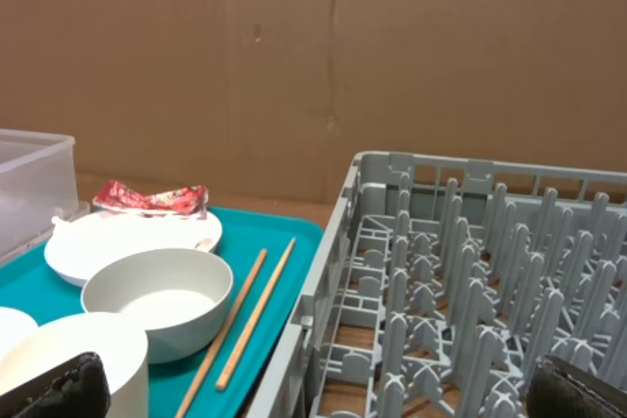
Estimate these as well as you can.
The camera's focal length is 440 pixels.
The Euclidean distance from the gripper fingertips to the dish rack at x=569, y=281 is 39.3 cm.
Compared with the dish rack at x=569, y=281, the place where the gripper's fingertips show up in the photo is lower.
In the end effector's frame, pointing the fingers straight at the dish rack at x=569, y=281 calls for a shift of 23.4 cm to the right and 15.3 cm down.
